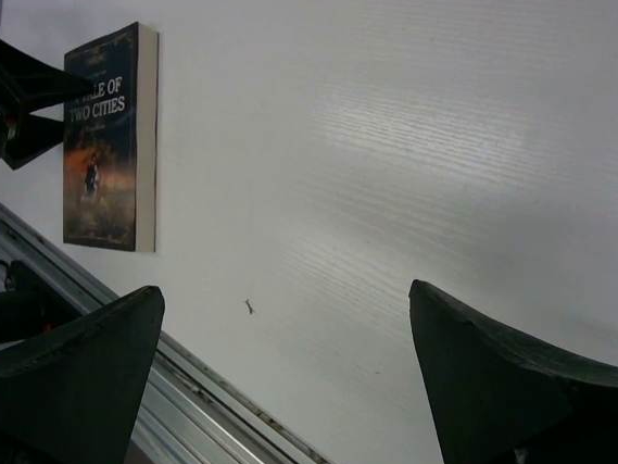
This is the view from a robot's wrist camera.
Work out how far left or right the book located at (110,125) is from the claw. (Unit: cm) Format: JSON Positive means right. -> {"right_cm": -17.6}
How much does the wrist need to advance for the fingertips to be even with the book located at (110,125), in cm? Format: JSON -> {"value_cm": 26.8}
